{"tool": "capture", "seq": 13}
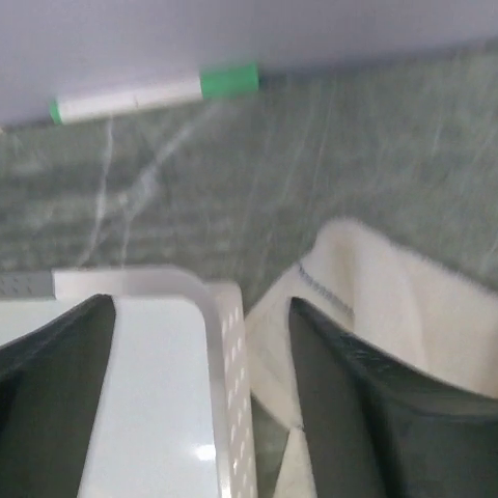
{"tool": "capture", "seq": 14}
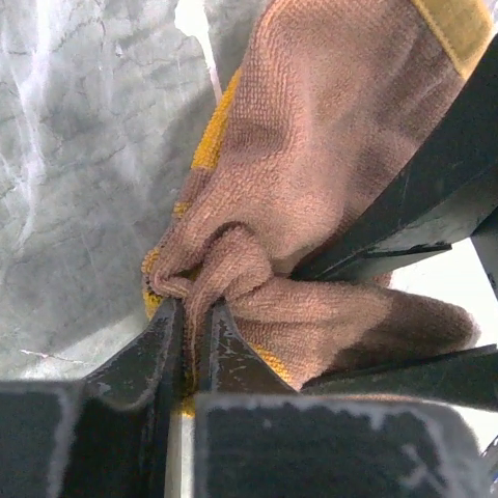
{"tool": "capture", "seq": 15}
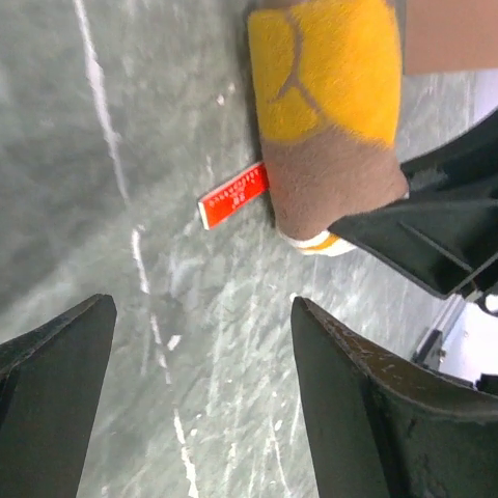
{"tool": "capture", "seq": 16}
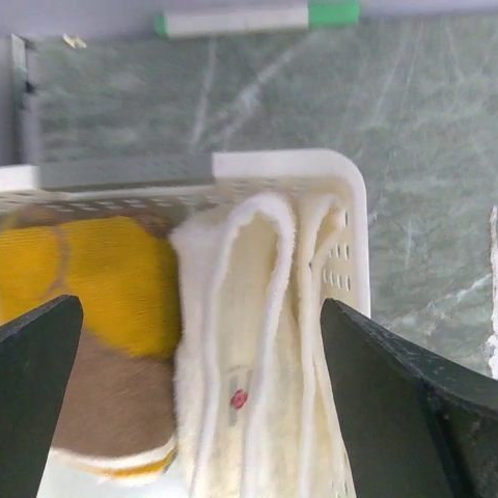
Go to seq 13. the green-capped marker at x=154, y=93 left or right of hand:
left
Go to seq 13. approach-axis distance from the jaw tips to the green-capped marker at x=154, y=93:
6 inches
